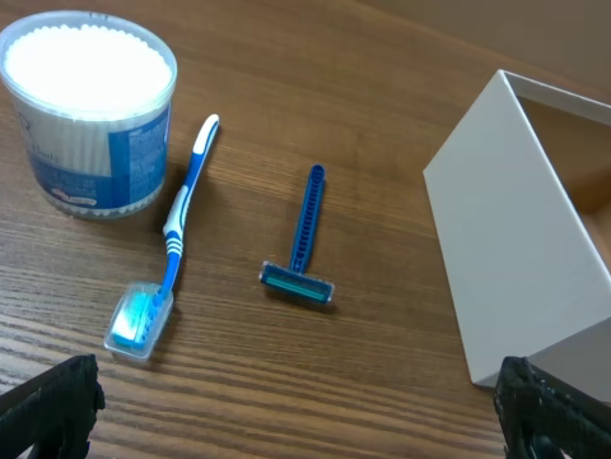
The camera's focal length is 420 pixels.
1. Estimate the straight-line distance from the gripper tips to the box at (563,292). (in centimetres) Round it.
16
2. you're the gripper. is the toothbrush at (144,304) less than 6 cm from your fingertips? Return a boolean.
false
